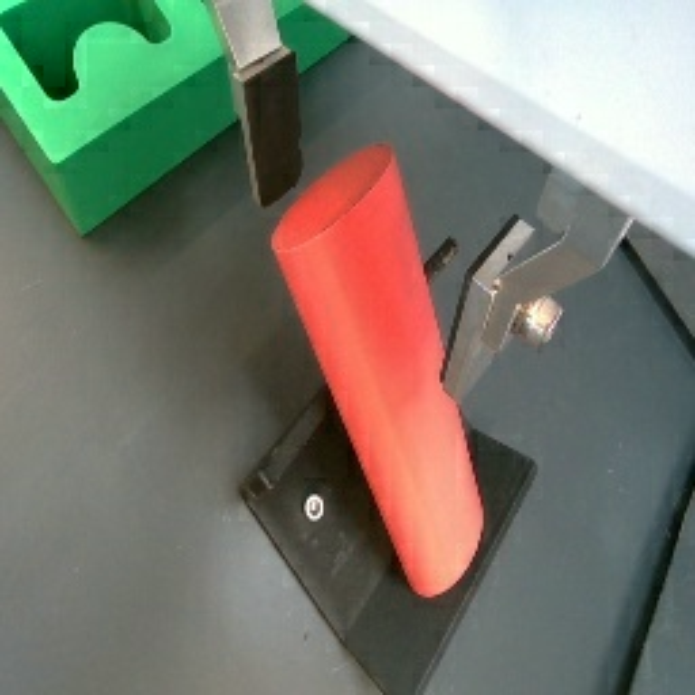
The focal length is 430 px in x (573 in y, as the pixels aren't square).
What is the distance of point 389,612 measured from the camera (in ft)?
0.687

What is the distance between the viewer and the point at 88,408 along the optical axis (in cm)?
20.1

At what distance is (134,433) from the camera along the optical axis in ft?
0.673

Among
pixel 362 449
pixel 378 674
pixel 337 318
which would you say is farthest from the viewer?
pixel 378 674

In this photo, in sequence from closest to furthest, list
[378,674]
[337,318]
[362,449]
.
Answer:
[337,318]
[362,449]
[378,674]

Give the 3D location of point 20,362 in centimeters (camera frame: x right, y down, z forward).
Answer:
(-14.9, 0.5, 19.6)

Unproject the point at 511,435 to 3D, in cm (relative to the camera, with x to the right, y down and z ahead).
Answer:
(11.3, 4.4, 27.6)

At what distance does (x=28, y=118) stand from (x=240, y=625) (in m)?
0.191

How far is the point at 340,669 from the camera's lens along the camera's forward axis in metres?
0.212

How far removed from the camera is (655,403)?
326 mm

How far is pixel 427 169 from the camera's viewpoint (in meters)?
0.302

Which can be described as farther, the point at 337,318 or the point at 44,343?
the point at 44,343

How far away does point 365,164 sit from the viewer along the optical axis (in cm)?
14.4

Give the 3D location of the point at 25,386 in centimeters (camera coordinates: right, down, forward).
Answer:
(-14.6, 1.4, 19.5)

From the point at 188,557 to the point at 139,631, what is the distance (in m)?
0.030

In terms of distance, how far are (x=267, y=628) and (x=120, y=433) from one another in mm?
101

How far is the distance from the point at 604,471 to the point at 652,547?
53 mm

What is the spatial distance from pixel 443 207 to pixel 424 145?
0.127 feet

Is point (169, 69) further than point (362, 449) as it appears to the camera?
Yes

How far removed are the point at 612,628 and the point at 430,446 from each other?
0.198m

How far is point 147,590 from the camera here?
0.633ft

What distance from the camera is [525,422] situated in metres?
0.282
